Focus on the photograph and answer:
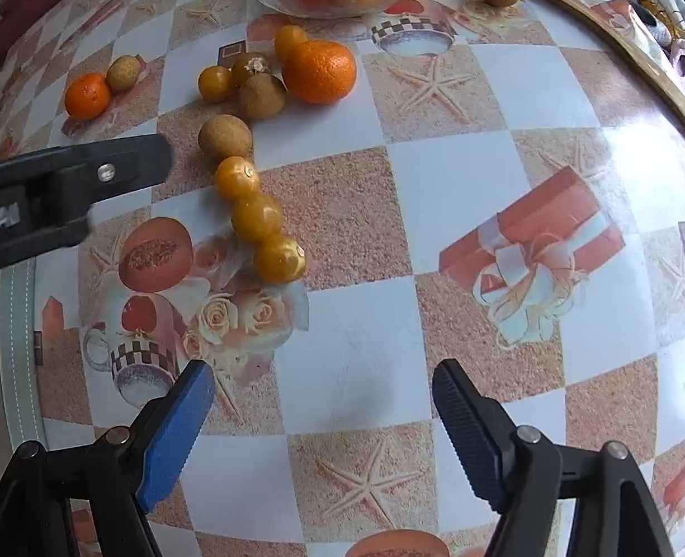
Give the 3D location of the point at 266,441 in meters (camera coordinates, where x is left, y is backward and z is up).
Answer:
(0.035, -0.147, -0.077)

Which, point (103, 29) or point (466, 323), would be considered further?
point (103, 29)

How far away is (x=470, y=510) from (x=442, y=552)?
28 mm

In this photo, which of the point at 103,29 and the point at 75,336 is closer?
the point at 75,336

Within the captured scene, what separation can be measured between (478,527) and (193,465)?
0.149m

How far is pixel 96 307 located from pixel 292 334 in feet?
0.417

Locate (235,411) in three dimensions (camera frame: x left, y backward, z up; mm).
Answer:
(50, -151, -64)

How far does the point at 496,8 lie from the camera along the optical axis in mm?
162

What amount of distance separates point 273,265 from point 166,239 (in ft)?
0.242

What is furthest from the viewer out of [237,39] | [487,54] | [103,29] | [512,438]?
[103,29]

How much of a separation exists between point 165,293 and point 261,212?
0.235 ft

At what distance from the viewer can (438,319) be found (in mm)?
144

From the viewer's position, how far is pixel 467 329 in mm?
142

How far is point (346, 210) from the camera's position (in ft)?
0.513

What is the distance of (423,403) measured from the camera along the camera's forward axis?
14.0 centimetres

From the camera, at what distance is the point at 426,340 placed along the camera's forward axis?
144 millimetres

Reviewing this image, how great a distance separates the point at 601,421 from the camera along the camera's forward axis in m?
0.125

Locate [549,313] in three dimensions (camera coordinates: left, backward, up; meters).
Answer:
(-0.095, -0.137, -0.016)

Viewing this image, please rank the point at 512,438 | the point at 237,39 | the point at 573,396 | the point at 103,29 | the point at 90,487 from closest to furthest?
the point at 90,487 < the point at 512,438 < the point at 573,396 < the point at 237,39 < the point at 103,29

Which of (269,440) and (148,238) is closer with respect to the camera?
(269,440)

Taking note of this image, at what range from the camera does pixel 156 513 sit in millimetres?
147

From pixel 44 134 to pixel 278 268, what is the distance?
11.13 inches

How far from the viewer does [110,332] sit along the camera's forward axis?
0.165m
